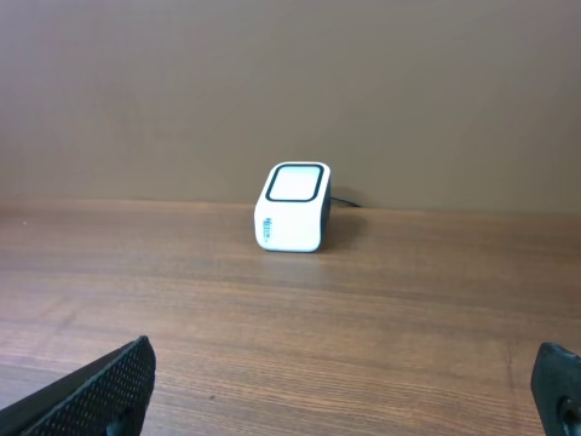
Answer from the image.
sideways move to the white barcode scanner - left by 0.068 meters
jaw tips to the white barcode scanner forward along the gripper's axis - 0.413 meters
